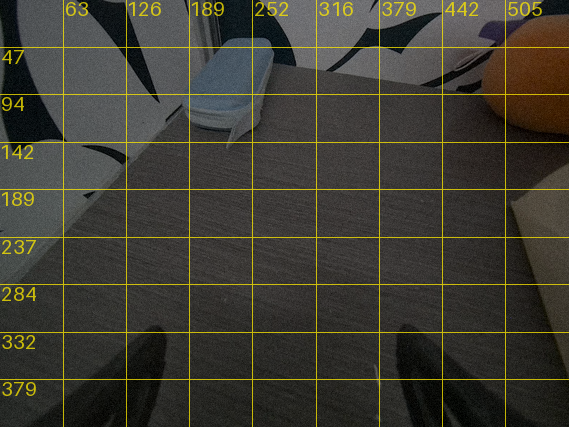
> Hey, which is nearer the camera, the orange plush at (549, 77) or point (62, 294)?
point (62, 294)
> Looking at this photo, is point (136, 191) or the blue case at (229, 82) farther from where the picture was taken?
blue case at (229, 82)
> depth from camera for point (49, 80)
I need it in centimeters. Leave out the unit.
20.8
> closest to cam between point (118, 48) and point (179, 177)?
point (179, 177)
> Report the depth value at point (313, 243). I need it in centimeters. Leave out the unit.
18.5
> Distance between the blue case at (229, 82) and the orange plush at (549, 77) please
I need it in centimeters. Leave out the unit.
32.1
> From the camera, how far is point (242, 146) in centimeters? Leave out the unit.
25.2
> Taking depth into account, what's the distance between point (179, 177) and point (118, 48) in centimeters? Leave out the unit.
17.8
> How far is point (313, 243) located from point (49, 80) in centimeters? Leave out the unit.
27.7
